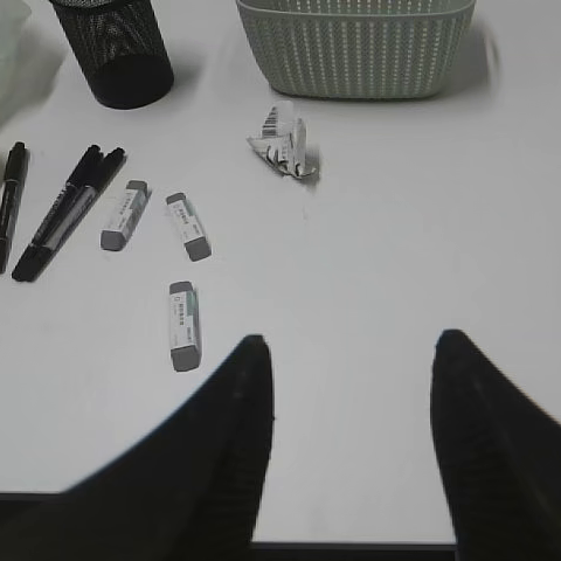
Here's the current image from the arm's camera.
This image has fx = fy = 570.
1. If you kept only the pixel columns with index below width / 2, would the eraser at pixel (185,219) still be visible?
yes
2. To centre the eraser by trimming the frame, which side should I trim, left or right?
right
